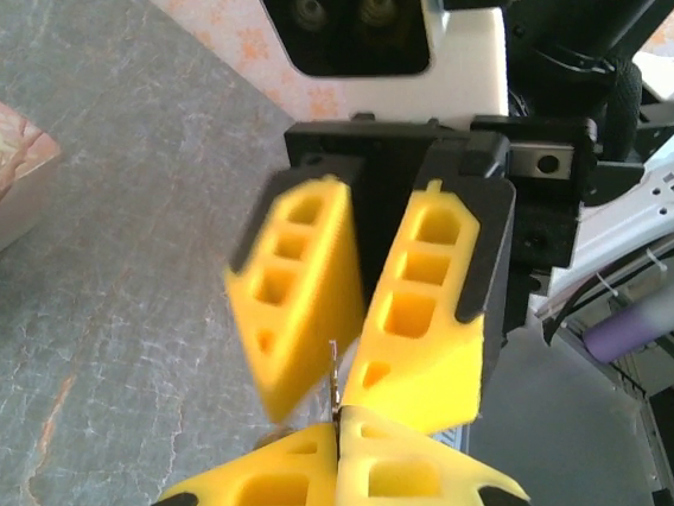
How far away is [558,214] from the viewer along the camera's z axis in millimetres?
139

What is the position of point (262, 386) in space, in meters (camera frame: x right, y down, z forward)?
(-0.016, 0.030, 0.102)

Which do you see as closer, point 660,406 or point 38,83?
point 38,83

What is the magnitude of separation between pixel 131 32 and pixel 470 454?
683 millimetres

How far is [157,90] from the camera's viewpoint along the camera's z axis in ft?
1.92

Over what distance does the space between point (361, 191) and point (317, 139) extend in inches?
0.97

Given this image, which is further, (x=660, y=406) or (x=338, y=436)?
(x=660, y=406)

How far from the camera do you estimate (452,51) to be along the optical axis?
13.0 centimetres

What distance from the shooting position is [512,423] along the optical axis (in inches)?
23.80

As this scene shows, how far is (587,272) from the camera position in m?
0.43

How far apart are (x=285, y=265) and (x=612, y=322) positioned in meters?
0.95

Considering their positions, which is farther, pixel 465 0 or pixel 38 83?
pixel 38 83

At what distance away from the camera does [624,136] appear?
0.21 metres

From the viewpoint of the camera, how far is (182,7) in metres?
0.75

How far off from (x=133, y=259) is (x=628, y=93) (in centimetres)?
38.2

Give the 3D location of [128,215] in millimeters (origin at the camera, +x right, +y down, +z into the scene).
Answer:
(-198, -35, 440)

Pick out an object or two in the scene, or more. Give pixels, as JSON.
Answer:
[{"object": "thin silvery metal key", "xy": [332, 374]}]

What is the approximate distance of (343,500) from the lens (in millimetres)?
60
